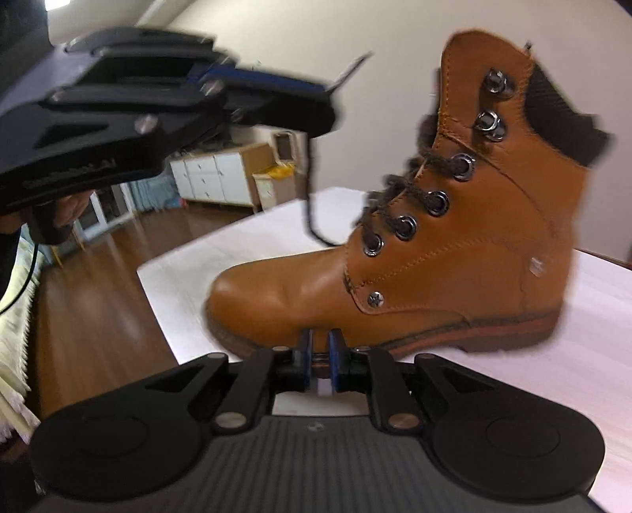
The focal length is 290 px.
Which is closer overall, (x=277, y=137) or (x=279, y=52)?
(x=279, y=52)

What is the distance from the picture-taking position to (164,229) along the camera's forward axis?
2.630 m

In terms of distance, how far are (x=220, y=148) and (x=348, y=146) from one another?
54.85 inches

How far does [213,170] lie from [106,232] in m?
1.840

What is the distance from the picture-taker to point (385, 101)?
157.5 cm

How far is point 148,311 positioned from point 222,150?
1760mm

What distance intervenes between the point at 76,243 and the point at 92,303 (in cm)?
180.1

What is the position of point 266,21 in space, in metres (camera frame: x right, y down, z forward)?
(-0.419, -1.961, 1.663)

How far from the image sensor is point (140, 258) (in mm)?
2045

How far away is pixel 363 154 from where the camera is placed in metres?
1.896

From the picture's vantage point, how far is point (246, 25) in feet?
5.833

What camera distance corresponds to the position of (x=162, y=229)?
8.651 feet

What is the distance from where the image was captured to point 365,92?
1617mm

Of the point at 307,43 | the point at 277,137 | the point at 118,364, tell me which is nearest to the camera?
the point at 118,364

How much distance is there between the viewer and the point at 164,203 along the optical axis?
358.5cm

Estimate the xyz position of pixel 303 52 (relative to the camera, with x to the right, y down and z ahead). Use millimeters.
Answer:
(-113, -1559, 1683)

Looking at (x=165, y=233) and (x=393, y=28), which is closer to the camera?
(x=393, y=28)
